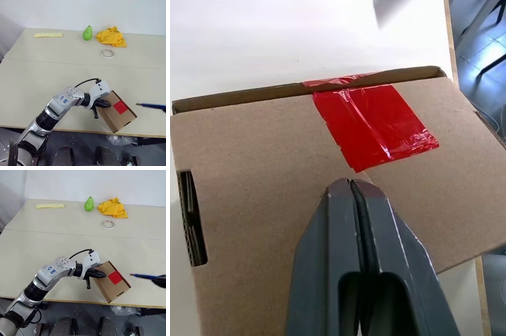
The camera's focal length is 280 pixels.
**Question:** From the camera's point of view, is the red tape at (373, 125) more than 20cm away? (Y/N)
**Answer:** N

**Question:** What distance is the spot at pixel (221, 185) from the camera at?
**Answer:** 10.1cm

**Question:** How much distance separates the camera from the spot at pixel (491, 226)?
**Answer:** 11.0cm

